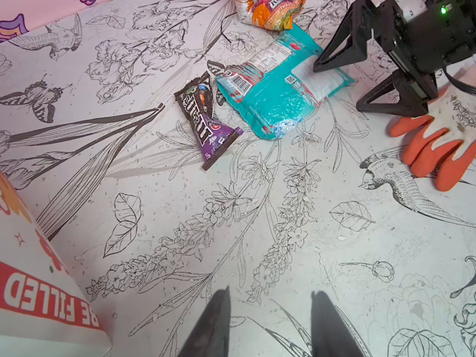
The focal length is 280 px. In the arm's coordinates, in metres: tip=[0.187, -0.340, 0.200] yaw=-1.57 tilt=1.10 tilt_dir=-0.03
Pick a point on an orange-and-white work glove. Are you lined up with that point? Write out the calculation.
Orange-and-white work glove: at (459, 129)
Going straight down, the gripper lands at: (260, 341)
Error right in the picture ≈ 0.252 m
Error up in the picture ≈ 0.214 m
Picture right, in the arm's axes = (cos(yaw), sin(yaw)) = (cos(-1.57), sin(-1.57)) = (0.001, -1.000)
Picture up, in the arm's axes = (-sin(yaw), cos(yaw)) = (1.000, 0.001)
Move = error right * picture right + error up * picture up = 0.252 * (0.001, -1.000) + 0.214 * (1.000, 0.001) = (0.214, -0.252) m
Goal = tip + move = (0.187, -0.340) + (0.214, -0.252) = (0.401, -0.592) m
Length of the move = sqrt(0.214^2 + (-0.252)^2) = 0.331 m
Lined up (within 0.02 m)? 0.331 >= 0.02, so no
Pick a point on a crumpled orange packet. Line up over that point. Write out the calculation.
Crumpled orange packet: at (267, 4)
Going straight down, the gripper lands at: (260, 341)
Error right in the picture ≈ 0.000 m
Error up in the picture ≈ 0.427 m
Picture right, in the arm's axes = (cos(yaw), sin(yaw)) = (cos(-1.57), sin(-1.57)) = (0.001, -1.000)
Picture up, in the arm's axes = (-sin(yaw), cos(yaw)) = (1.000, 0.001)
Move = error right * picture right + error up * picture up = 0.000 * (0.001, -1.000) + 0.427 * (1.000, 0.001) = (0.427, 0.000) m
Goal = tip + move = (0.187, -0.340) + (0.427, 0.000) = (0.614, -0.340) m
Length of the move = sqrt(0.427^2 + 0.000^2) = 0.427 m
Lined up before moving (within 0.02 m)? 0.427 >= 0.02, so no
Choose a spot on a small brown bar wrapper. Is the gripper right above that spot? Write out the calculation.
Small brown bar wrapper: at (205, 116)
Going straight down, the gripper lands at: (260, 341)
Error right in the picture ≈ -0.073 m
Error up in the picture ≈ 0.214 m
Picture right, in the arm's axes = (cos(yaw), sin(yaw)) = (cos(-1.57), sin(-1.57)) = (0.001, -1.000)
Picture up, in the arm's axes = (-sin(yaw), cos(yaw)) = (1.000, 0.001)
Move = error right * picture right + error up * picture up = -0.073 * (0.001, -1.000) + 0.214 * (1.000, 0.001) = (0.214, 0.073) m
Goal = tip + move = (0.187, -0.340) + (0.214, 0.073) = (0.401, -0.267) m
Length of the move = sqrt(0.214^2 + 0.073^2) = 0.226 m
Lined up (within 0.02 m)? 0.226 >= 0.02, so no
